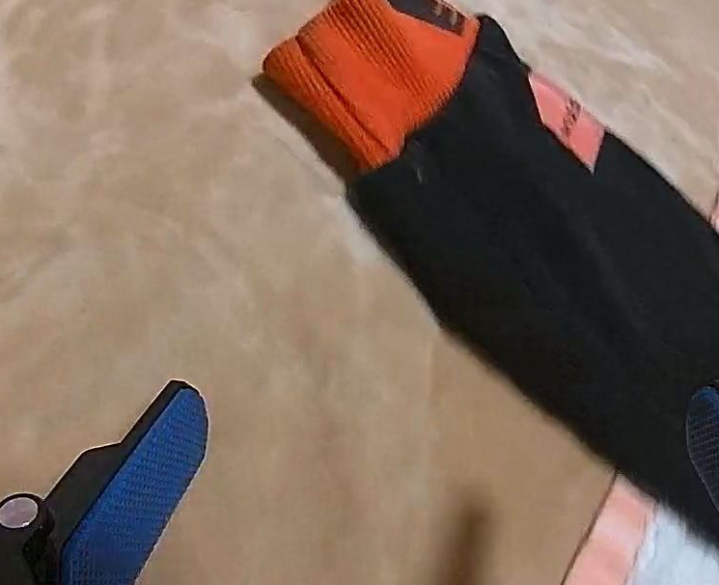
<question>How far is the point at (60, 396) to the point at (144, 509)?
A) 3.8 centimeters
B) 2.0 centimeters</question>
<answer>A</answer>
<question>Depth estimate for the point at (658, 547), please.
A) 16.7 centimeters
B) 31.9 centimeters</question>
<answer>A</answer>
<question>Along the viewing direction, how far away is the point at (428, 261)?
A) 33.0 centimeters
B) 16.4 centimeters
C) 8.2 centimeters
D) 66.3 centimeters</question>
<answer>B</answer>
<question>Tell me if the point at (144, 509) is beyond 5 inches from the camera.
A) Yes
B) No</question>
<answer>B</answer>
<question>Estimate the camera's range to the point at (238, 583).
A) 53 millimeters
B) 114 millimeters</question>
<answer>B</answer>
